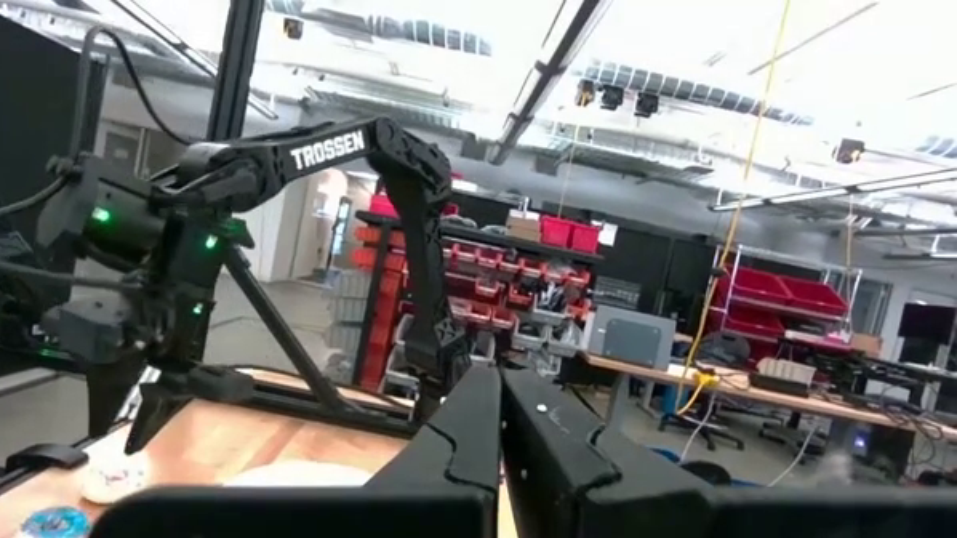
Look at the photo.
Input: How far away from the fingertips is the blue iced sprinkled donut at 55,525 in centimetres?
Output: 44.7
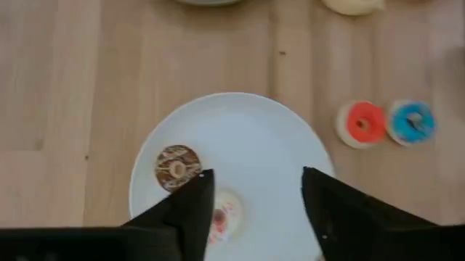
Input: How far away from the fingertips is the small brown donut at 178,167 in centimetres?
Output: 13.2
